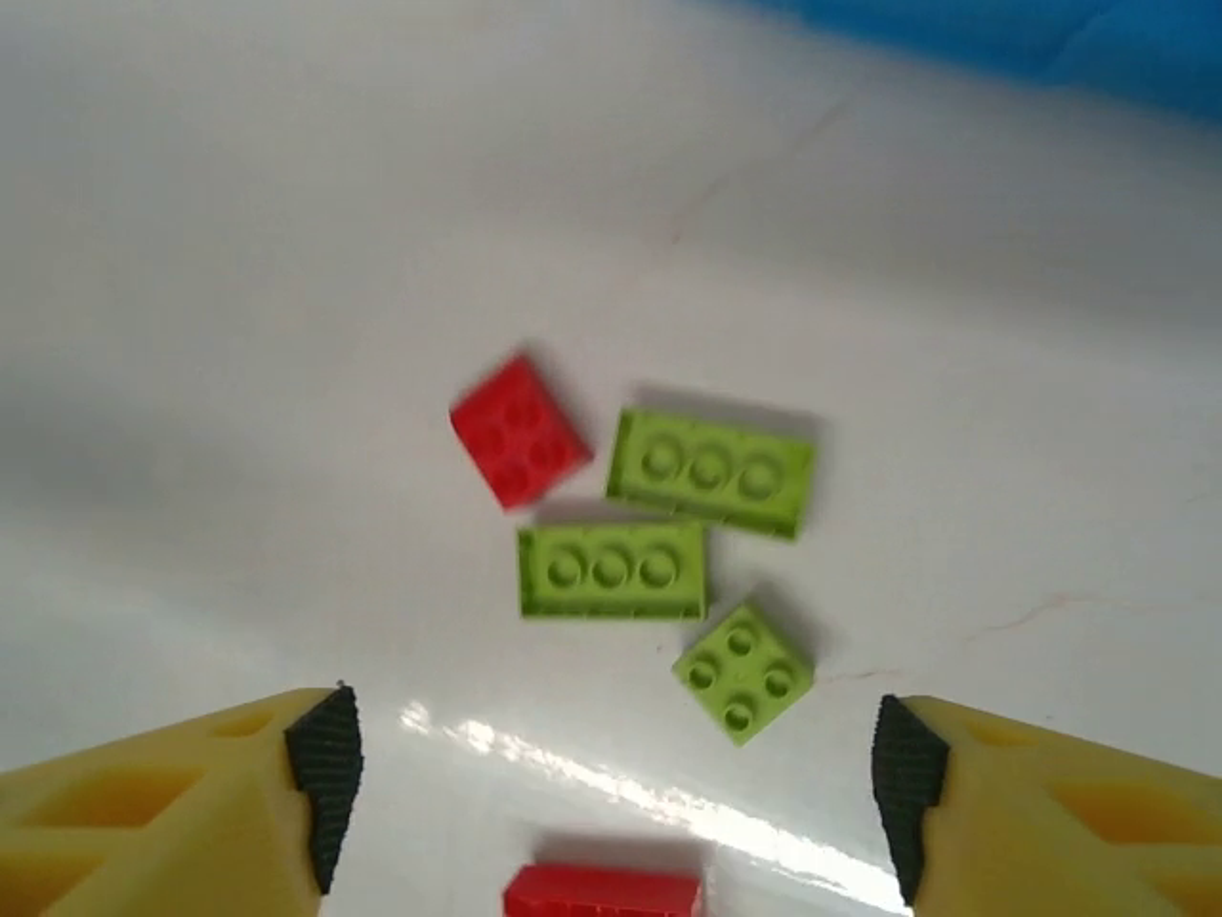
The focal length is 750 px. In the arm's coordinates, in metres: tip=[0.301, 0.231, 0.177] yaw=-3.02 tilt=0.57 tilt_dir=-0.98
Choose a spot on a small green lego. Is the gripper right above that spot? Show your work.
Small green lego: at (745, 673)
Where the gripper would land: (748, 578)
Gap right in the image ≈ 0.001 m
Gap up in the image ≈ -0.026 m
Image right, in the arm's axes = (cos(yaw), sin(yaw)) = (cos(-3.02), sin(-3.02)) = (-0.993, -0.121)
Image up, in the arm's axes = (-sin(yaw), cos(yaw)) = (0.121, -0.993)
Move = gap right × image right + gap up × image up = 0.001 × (-0.993, -0.121) + (-0.026) × (0.121, -0.993) = (-0.004, 0.026) m
Target = tip + move = (0.301, 0.231) + (-0.004, 0.026) = (0.297, 0.257) m
Distance to move = √((-0.004)² + 0.026²) = 0.026 m
Lined up (within 0.02 m)? 0.026 ≥ 0.02, so no
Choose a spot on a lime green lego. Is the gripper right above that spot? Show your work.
Lime green lego: at (680, 467)
Where the gripper would land: (748, 578)
Gap right in the image ≈ -0.021 m
Gap up in the image ≈ 0.037 m
Image right, in the arm's axes = (cos(yaw), sin(yaw)) = (cos(-3.02), sin(-3.02)) = (-0.993, -0.121)
Image up, in the arm's axes = (-sin(yaw), cos(yaw)) = (0.121, -0.993)
Move = gap right × image right + gap up × image up = -0.021 × (-0.993, -0.121) + 0.037 × (0.121, -0.993) = (0.025, -0.034) m
Target = tip + move = (0.301, 0.231) + (0.025, -0.034) = (0.326, 0.197) m
Distance to move = √(0.025² + (-0.034)²) = 0.042 m
Lined up (within 0.02 m)? 0.042 ≥ 0.02, so no
